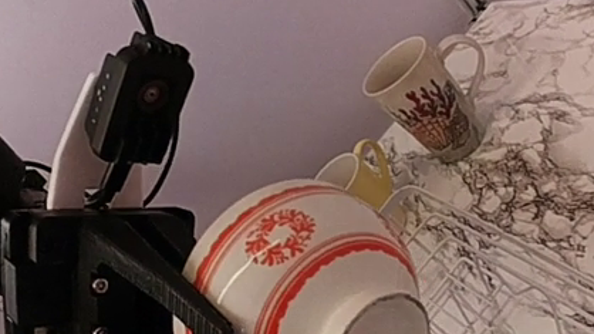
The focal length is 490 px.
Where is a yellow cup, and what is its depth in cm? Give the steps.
Position in the image: (368, 182)
Opposite edges: (337, 156), (390, 183)
Apparent size = √((390 - 337)² + (183 - 156)²) = 59 px
Physical size ≈ 7.0 cm
Depth = focal length · physical size / apparent size = 490 · 7.0 / 59 = 58.1 cm
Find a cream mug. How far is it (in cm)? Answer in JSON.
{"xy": [409, 83], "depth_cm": 51.0}
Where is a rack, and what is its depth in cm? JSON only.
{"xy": [513, 311], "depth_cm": 38.6}
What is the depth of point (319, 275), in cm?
16.2
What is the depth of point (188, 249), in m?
0.199
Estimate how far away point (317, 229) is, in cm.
17.4
